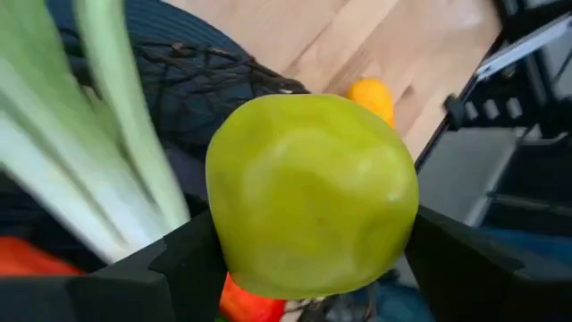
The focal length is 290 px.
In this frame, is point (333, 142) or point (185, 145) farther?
point (185, 145)

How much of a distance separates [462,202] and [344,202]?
2200 millimetres

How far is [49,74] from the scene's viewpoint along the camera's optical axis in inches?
4.01

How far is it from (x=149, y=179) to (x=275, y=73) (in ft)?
0.319

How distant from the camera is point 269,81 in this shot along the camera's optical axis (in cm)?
18.5

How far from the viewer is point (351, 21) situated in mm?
343

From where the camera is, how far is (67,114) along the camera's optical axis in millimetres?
110

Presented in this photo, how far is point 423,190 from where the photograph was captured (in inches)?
67.38

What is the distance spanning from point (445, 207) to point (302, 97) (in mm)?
2044

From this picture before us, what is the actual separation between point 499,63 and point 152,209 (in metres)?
0.565

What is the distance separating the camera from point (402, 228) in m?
0.086

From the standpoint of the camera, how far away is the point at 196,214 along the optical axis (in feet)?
0.764

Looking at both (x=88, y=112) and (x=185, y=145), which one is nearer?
(x=88, y=112)

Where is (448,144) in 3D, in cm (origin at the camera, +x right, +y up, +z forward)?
(99.2, 12.1, 178.6)

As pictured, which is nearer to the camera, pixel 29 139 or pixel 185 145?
pixel 29 139

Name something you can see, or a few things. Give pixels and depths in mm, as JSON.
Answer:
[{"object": "yellow-green round fruit", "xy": [313, 191], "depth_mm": 77}]

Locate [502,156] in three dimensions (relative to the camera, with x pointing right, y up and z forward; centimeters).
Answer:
(159.9, 5.2, 213.8)

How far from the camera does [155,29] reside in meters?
0.240
